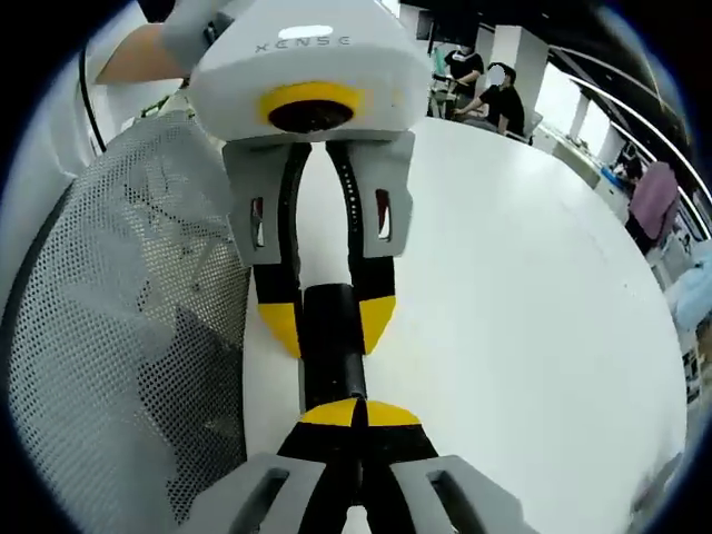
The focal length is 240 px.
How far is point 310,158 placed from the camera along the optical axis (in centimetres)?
32.9

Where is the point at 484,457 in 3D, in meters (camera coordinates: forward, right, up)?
(0.114, 0.090, -0.123)

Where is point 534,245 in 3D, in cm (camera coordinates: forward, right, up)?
(24.5, 23.4, 5.2)

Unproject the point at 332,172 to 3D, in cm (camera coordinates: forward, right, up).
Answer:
(30.1, -3.6, 15.5)

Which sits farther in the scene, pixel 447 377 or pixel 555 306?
pixel 555 306

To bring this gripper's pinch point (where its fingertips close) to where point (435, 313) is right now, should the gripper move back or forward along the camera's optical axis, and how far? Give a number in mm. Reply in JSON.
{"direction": "forward", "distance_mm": 54}

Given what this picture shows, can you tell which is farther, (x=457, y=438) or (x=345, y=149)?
(x=457, y=438)

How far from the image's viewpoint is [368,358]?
15.8cm

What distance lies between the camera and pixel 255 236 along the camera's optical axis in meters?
0.106

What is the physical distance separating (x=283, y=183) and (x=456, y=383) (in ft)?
0.547

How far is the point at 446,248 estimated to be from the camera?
0.738ft

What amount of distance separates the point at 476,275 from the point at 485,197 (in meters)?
0.168

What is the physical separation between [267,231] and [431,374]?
139 mm

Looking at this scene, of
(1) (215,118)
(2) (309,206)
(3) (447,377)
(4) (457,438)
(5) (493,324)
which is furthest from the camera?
(2) (309,206)

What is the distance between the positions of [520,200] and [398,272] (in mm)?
291

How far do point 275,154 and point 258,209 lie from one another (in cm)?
2.9

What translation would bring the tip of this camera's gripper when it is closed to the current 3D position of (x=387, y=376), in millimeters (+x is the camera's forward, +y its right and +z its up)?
(23, 9, -8)

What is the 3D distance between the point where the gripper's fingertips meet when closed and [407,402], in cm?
3.5

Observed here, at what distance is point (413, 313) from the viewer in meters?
0.181

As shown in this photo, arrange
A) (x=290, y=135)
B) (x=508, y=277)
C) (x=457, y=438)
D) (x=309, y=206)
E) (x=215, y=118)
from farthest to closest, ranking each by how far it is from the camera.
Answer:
(x=309, y=206)
(x=508, y=277)
(x=457, y=438)
(x=290, y=135)
(x=215, y=118)

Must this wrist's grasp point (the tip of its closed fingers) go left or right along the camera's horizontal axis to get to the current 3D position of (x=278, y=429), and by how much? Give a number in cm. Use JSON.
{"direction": "left", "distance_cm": 6.2}

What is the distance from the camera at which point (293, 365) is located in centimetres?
15.1

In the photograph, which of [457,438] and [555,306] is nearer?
[457,438]

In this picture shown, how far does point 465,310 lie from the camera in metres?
0.184

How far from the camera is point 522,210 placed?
0.291 m

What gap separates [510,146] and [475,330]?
698 mm

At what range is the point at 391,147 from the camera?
0.292ft
